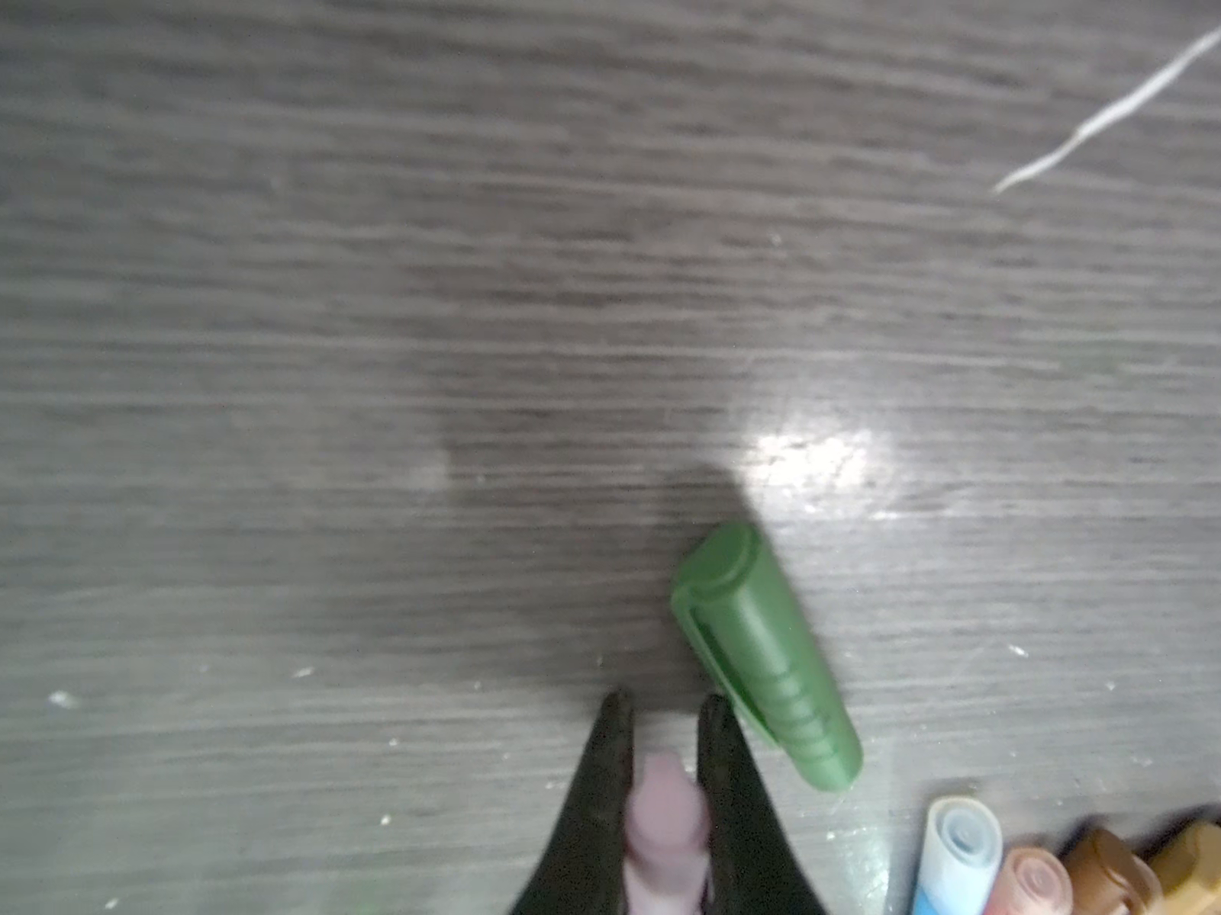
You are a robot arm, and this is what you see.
What depth would a depth sensor at the camera report for the green cap at pixel [736, 608]? No need to be exact.
approx. 7 centimetres
Quick check: how far is the pink cap at pixel [665, 868] from the green cap at pixel [736, 608]? No need to be exact.
approx. 4 centimetres
If I'm looking through this camera, how far away is the pink cap at pixel [665, 868]? No need to be exact.
approx. 7 centimetres
